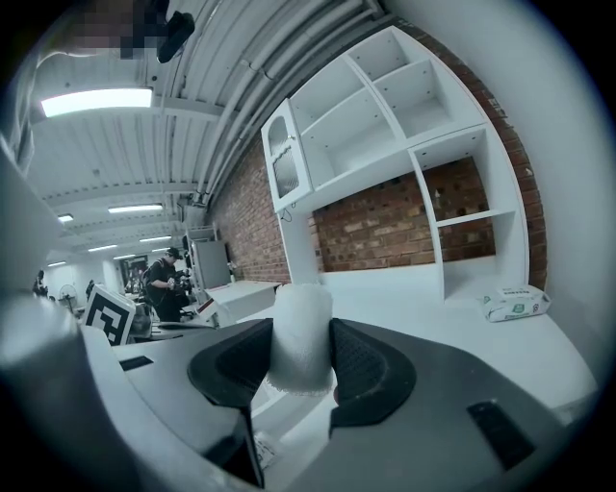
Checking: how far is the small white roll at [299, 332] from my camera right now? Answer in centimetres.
8.6 cm
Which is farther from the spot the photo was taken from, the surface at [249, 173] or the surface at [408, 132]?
the surface at [249, 173]
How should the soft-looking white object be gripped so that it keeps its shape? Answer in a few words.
Gently, with light, even pressure
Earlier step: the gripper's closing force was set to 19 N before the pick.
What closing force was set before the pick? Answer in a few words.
19 N
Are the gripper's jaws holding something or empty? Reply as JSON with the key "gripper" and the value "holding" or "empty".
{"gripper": "holding"}
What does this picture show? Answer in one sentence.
A gripper with dark jaws holds a white cylindrical object in front of a white desk with shelves against a brick wall, while a person in dark clothes stands in the background.
